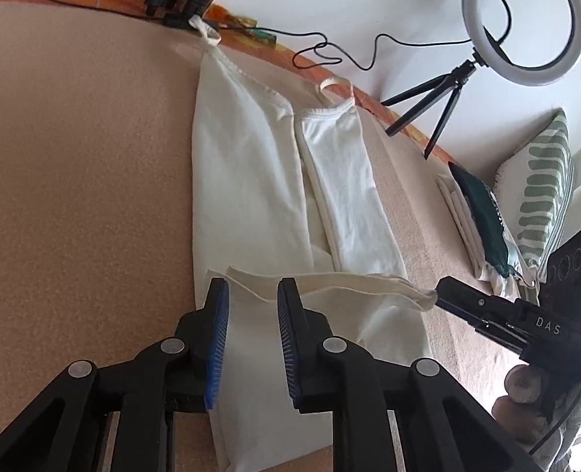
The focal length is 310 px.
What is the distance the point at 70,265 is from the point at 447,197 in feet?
1.735

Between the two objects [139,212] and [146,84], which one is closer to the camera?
[139,212]

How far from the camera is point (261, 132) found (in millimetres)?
234

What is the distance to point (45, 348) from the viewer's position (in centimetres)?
9.9

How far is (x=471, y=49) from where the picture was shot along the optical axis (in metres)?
0.441

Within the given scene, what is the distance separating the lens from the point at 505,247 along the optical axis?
0.426 m

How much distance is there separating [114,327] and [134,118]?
0.481ft

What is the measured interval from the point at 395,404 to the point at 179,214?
154 millimetres

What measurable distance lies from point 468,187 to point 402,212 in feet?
0.731

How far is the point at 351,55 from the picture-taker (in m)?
0.444

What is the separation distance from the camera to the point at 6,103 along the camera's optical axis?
0.125 metres

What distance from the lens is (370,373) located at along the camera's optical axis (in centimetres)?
7.2

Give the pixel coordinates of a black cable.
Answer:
(319, 49)

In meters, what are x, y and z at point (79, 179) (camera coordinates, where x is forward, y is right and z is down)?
(0.144, -0.122, -0.031)

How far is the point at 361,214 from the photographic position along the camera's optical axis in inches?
11.01

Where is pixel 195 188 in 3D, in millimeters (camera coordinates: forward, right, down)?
(186, -60, -30)

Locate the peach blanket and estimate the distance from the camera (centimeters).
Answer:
[25, 177], 12.2 centimeters

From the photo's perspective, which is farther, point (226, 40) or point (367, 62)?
point (367, 62)

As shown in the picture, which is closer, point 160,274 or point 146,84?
point 160,274

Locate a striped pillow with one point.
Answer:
[543,186]
